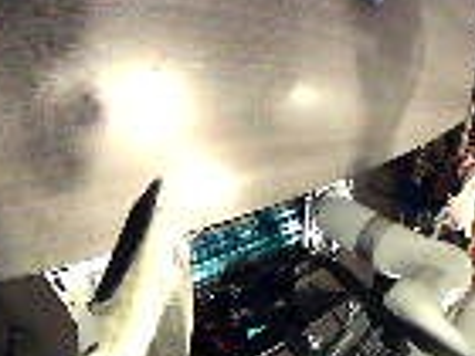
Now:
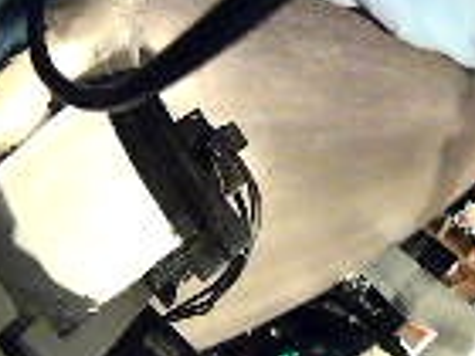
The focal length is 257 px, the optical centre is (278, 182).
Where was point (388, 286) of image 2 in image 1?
[343, 232]
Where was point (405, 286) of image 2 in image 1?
[362, 231]
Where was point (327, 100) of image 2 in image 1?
out of view
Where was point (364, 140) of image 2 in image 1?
[257, 28]
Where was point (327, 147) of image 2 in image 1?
[221, 24]
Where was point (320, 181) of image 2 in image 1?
[221, 53]
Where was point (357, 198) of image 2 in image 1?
[266, 85]
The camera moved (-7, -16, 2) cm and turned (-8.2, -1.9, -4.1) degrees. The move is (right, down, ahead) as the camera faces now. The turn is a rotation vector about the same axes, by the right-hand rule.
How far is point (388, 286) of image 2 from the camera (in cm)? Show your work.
In image 1: (343, 232)
Lens distortion: too large to triangulate
Estimated depth ~ 45.0 cm
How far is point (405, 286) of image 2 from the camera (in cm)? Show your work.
In image 1: (362, 231)
Lens distortion: too large to triangulate
Estimated depth ~ 42.7 cm
